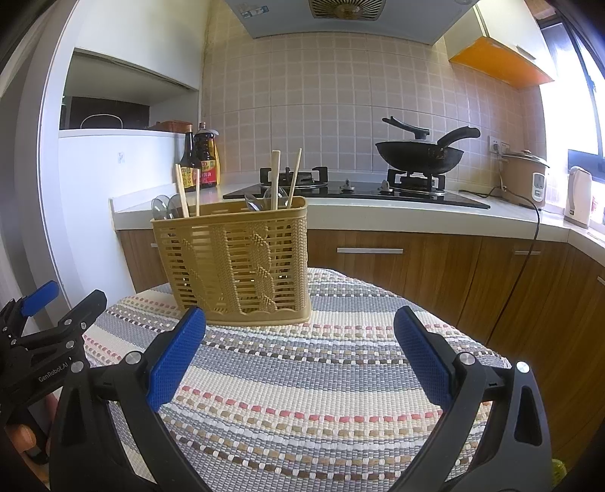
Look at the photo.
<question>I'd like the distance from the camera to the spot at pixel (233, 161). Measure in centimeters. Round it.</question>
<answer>101 centimeters</answer>
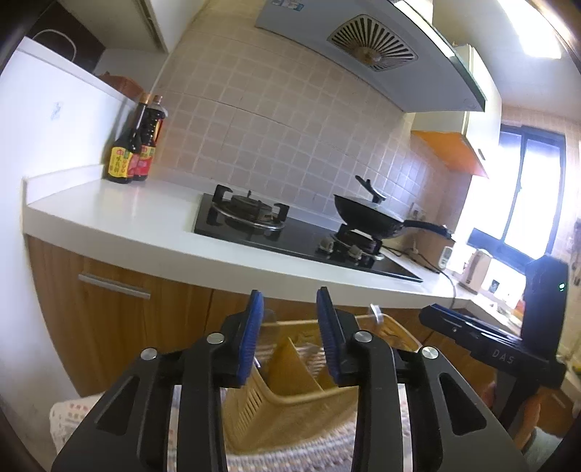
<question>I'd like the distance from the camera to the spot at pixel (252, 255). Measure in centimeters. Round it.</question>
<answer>39 centimeters</answer>
